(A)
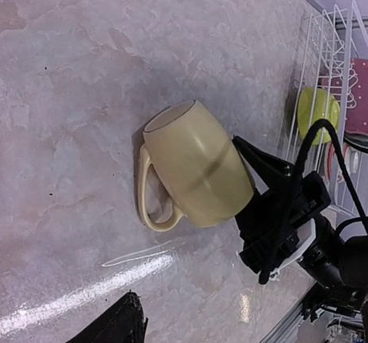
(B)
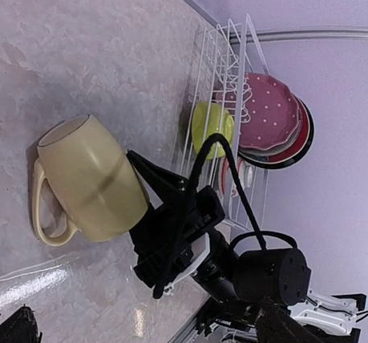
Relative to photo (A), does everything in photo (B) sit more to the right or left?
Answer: left
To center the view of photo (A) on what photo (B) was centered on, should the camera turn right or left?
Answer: right
